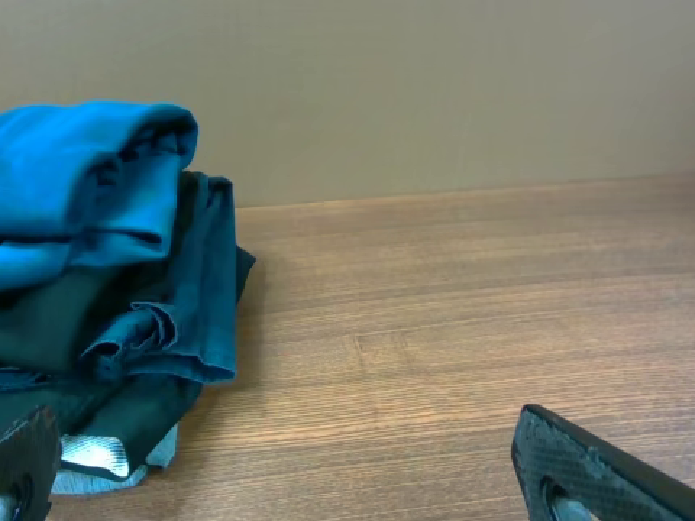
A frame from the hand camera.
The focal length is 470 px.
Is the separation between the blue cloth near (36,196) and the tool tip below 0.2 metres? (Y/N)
N
